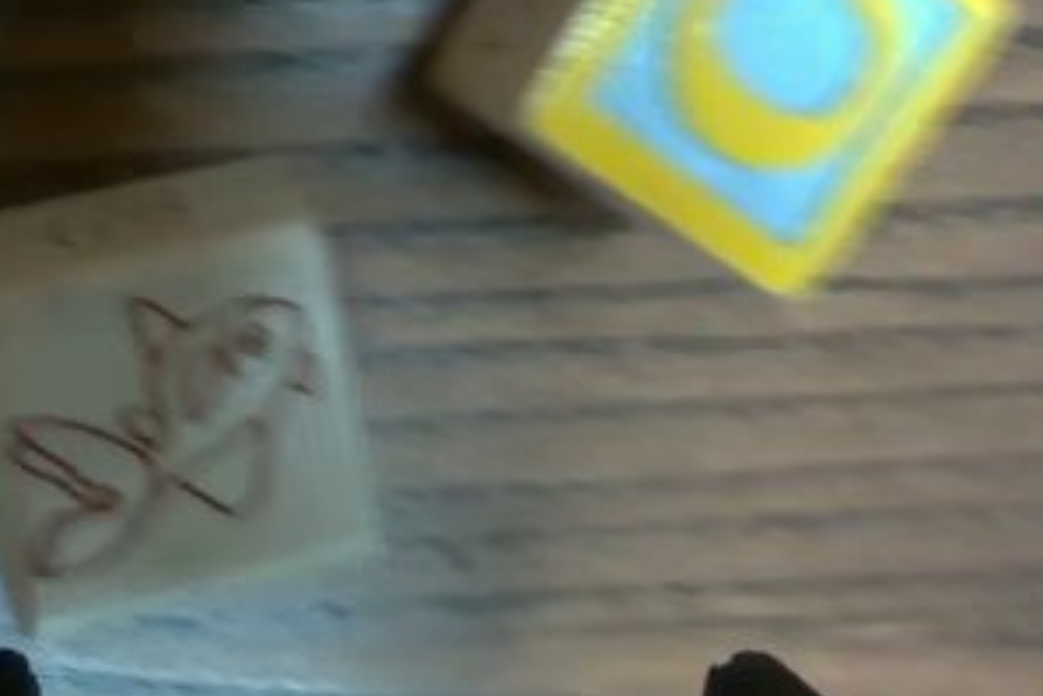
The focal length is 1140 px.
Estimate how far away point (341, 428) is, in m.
0.089
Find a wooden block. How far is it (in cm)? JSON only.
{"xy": [127, 313], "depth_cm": 8.3}
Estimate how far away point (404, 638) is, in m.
0.131
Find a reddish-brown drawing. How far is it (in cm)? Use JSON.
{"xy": [229, 361], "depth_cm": 8.6}
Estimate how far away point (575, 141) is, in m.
0.085
